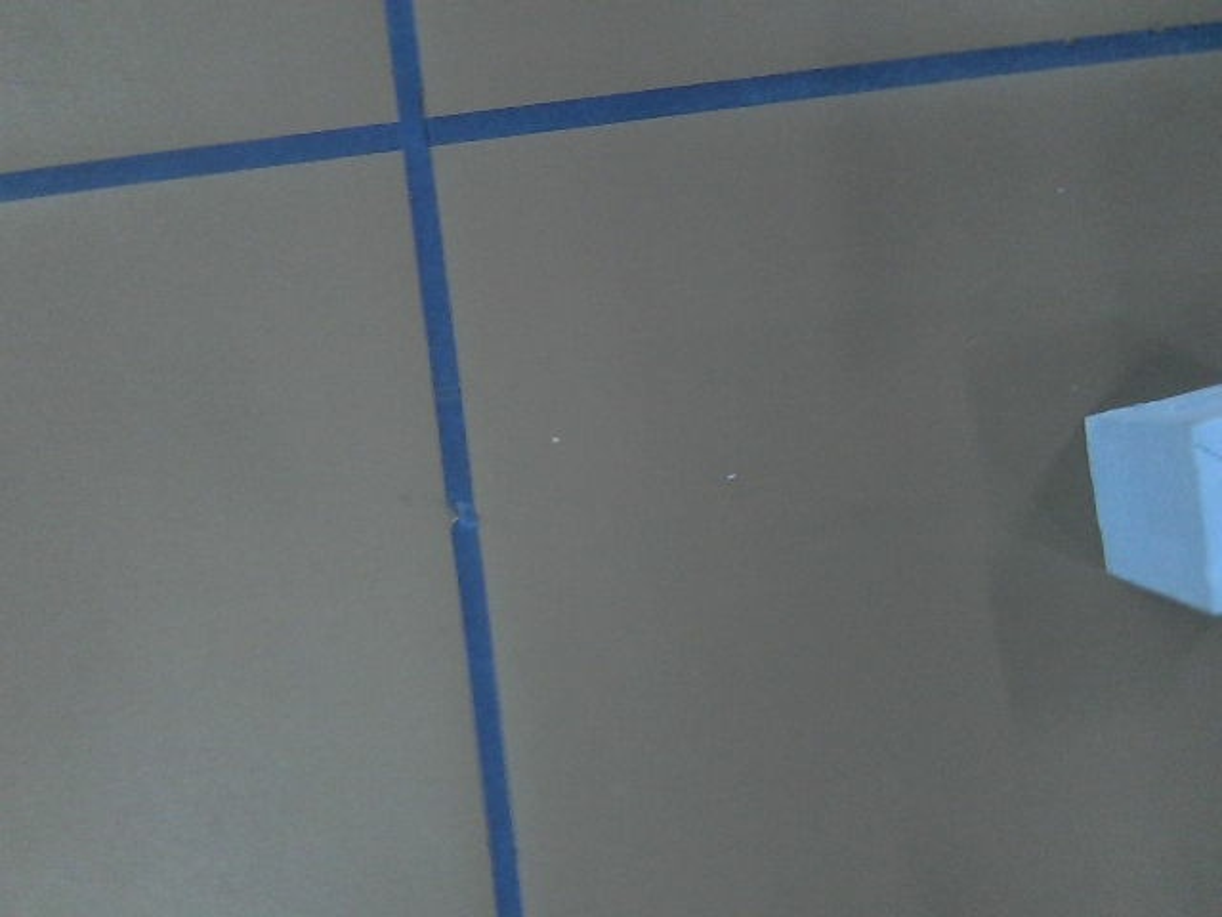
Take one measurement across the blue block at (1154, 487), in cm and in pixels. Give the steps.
Actual size ≈ 6.6 cm
Edges: (1154, 402), (1154, 591)
Apparent size = 591 - 402 = 189 px
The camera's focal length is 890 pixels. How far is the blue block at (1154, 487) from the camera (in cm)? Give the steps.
Distance = focal length · actual size / apparent size = 890 · 6.6 / 189 = 31.1 cm
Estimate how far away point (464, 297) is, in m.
0.321
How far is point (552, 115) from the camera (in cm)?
31.6
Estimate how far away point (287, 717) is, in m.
0.331
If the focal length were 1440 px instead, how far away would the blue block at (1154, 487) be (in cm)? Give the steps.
Distance = focal length · actual size / apparent size = 1440 · 6.6 / 189 = 50.3 cm
